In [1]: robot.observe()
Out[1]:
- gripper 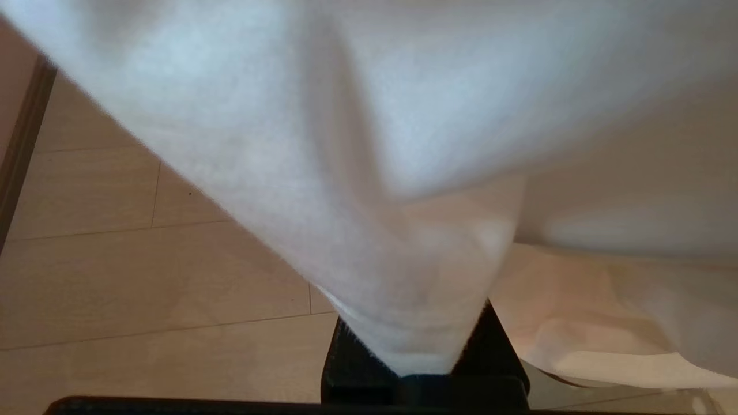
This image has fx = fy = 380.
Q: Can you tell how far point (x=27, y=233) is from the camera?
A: It's 73.6 cm away.
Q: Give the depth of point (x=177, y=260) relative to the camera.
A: Roughly 72.3 cm.
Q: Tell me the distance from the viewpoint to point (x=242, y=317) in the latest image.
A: I'd say 68.2 cm.
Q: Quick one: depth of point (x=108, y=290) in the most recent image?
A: Approximately 69.4 cm.
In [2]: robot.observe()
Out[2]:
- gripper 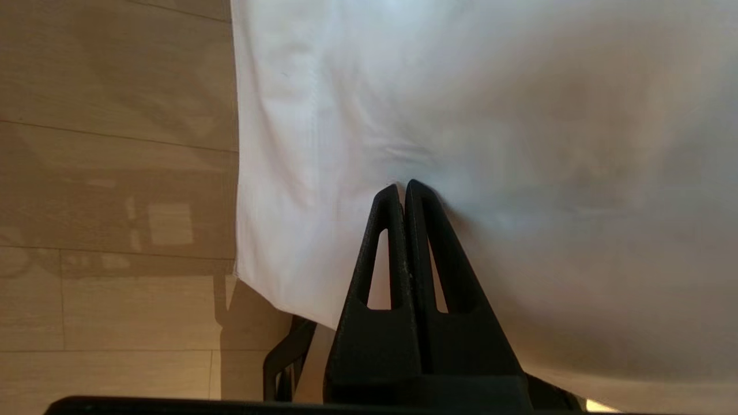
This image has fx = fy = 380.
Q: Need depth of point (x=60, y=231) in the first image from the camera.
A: That's 74.0 cm.
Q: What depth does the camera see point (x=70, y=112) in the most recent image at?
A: Somewhere near 57.6 cm.
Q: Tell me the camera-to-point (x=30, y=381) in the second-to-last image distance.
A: Depth: 62.5 cm.
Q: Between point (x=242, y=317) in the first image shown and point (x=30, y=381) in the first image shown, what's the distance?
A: Approximately 35.6 cm.
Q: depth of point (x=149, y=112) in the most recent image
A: It's about 60.3 cm away.
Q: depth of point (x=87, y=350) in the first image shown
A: Estimated at 64.9 cm.
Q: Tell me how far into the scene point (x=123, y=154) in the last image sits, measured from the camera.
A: Depth: 61.4 cm.
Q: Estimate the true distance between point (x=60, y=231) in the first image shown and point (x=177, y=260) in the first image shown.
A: Roughly 25.1 cm.
